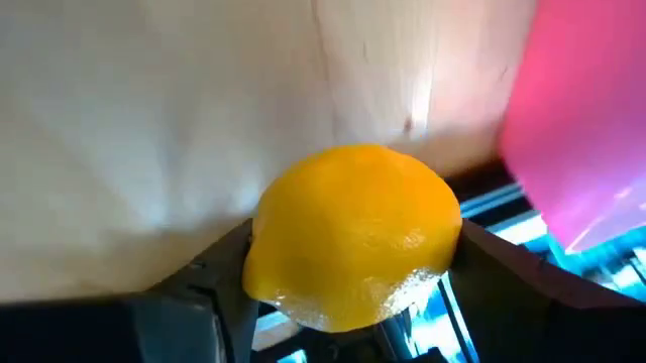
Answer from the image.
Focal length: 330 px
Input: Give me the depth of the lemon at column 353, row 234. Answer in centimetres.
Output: 7.4cm
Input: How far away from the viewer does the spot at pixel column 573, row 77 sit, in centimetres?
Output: 12.9cm
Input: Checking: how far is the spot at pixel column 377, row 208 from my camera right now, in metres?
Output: 0.076m
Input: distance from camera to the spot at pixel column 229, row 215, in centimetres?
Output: 15.6cm
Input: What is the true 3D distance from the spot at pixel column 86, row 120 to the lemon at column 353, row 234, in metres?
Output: 0.091m
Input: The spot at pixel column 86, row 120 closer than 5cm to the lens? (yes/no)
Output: no
